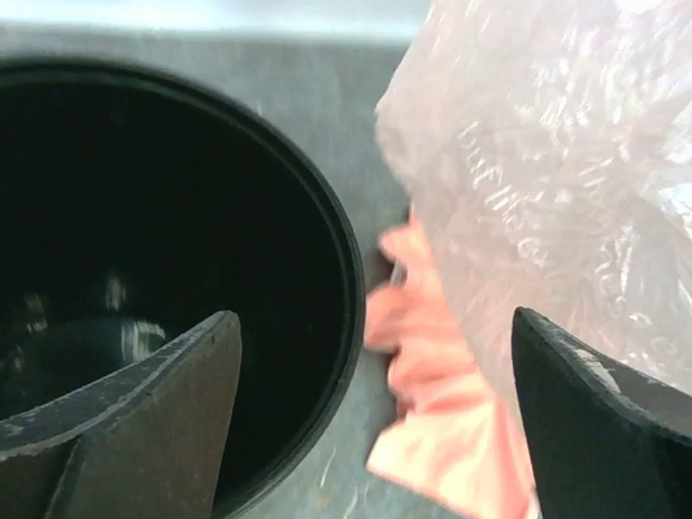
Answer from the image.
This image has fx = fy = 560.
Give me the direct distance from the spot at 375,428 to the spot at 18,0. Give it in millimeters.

around 590 millimetres

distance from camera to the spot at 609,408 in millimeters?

around 83 millimetres

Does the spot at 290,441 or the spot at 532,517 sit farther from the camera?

the spot at 532,517

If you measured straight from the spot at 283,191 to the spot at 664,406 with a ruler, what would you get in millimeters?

around 257 millimetres

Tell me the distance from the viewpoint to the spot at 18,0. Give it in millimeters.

around 622 millimetres

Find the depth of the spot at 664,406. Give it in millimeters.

around 81 millimetres

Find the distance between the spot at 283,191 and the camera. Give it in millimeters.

around 316 millimetres

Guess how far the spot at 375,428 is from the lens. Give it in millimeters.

around 534 millimetres

